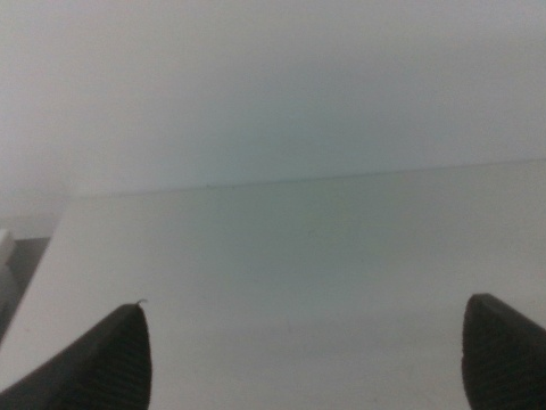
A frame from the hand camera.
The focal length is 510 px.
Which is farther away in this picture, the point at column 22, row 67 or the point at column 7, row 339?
the point at column 22, row 67

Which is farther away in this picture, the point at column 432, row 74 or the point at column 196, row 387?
the point at column 432, row 74

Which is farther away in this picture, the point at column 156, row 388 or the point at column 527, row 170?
the point at column 527, row 170

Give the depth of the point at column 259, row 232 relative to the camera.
0.572 meters

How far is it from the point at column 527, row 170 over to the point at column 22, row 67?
0.609 meters

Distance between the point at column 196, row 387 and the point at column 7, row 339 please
0.183 meters

